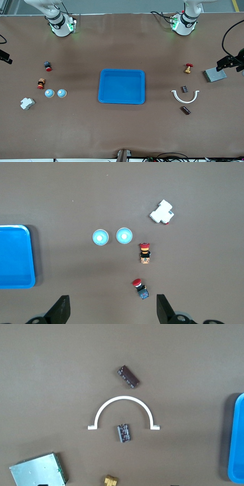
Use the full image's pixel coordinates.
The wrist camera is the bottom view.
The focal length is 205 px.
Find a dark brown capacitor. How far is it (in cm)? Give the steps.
Location: (128, 377)
Edges: (120, 367), (136, 386)
Size in pixels = sqrt((136 - 120)^2 + (386 - 367)^2) = 25 px
Real size: about 6.6 cm
Distance from the camera = focal length * real size / size in pixels = 205 * 6.6 / 25 = 54.1 cm
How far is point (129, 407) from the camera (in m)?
0.580
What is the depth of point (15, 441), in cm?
58.8
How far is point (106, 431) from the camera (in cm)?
58.9
